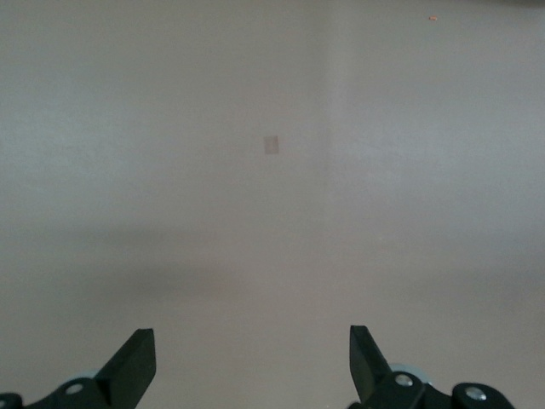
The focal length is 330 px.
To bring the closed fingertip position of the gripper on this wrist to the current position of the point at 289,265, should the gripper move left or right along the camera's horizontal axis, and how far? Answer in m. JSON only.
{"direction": "right", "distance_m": 0.034}

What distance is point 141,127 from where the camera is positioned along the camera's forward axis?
0.539m

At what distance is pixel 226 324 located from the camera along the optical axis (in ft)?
1.877

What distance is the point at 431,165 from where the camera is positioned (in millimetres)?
563

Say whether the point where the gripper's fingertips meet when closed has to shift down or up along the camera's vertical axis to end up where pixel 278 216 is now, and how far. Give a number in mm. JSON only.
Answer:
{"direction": "up", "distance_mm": 48}

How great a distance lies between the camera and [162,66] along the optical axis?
53.2 centimetres

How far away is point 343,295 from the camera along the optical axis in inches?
22.67

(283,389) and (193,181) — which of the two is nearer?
(193,181)

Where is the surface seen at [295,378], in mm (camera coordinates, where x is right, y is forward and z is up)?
(37, 585, -304)

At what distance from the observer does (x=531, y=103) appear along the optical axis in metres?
0.561

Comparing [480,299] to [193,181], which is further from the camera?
[480,299]

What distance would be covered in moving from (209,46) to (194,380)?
1.866ft

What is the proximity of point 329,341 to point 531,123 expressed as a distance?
51.4 centimetres

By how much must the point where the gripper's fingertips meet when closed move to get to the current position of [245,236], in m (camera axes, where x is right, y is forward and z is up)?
(-0.040, 0.396, 0.014)

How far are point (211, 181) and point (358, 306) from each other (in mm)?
335

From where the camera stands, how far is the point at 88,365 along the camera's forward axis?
0.568 meters

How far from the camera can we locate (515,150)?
0.566m

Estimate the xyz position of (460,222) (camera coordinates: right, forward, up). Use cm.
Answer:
(32.4, 57.3, -2.6)

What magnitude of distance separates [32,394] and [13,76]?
53.5cm

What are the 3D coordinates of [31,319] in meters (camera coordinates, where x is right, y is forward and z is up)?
(-0.416, 0.557, -0.189)

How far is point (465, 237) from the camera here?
576 millimetres

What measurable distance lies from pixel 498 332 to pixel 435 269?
17.0 centimetres

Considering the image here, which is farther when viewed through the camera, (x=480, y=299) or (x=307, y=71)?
(x=480, y=299)

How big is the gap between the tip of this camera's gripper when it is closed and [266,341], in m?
0.447

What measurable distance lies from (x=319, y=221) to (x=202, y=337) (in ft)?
0.943
